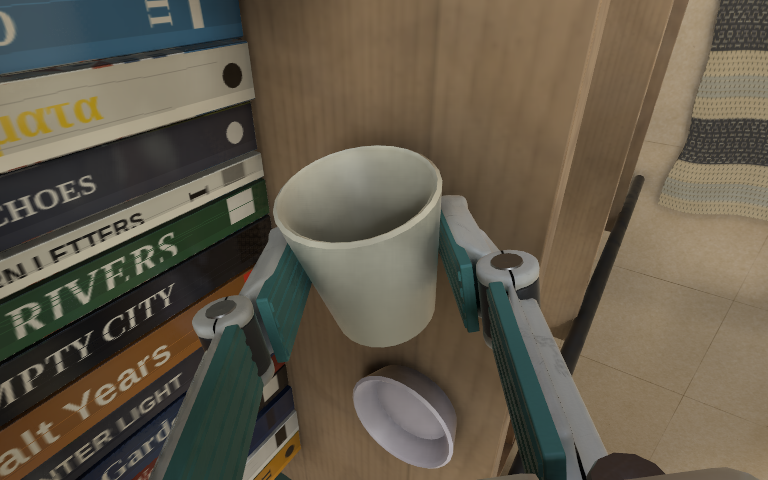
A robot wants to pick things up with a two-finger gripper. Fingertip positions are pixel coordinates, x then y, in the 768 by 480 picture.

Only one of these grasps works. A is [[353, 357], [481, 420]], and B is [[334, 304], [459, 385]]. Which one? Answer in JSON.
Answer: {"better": "A", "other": "slips"}

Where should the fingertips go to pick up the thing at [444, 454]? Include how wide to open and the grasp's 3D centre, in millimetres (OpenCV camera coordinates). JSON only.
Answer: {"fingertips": [[358, 360], [472, 451]], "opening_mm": 90, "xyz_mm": [19, 105, 292]}

